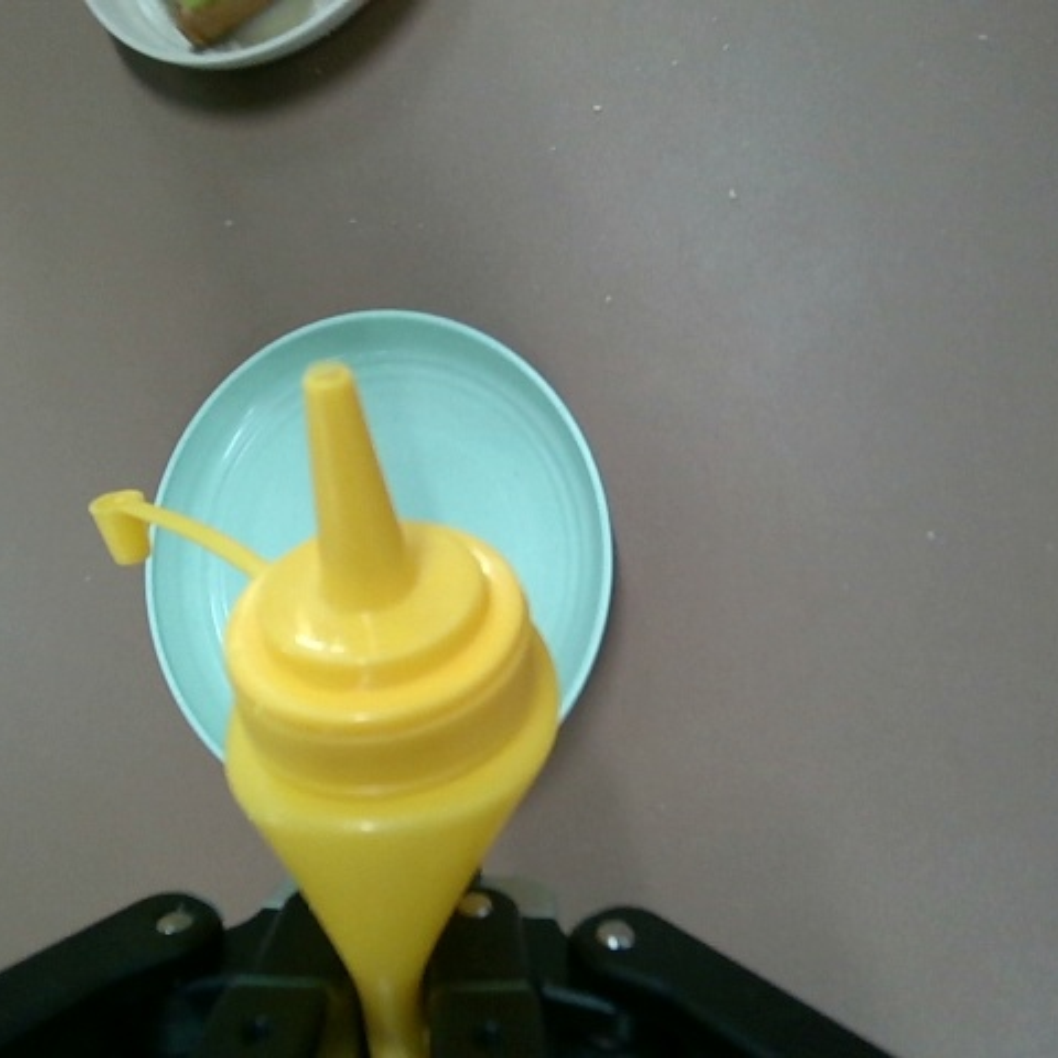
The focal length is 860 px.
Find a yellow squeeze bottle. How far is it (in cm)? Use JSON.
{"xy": [393, 682], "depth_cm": 9.3}
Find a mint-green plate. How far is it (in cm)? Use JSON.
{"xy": [481, 450], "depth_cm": 34.3}
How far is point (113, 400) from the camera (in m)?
0.41
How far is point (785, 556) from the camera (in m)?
0.31
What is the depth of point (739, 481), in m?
0.32
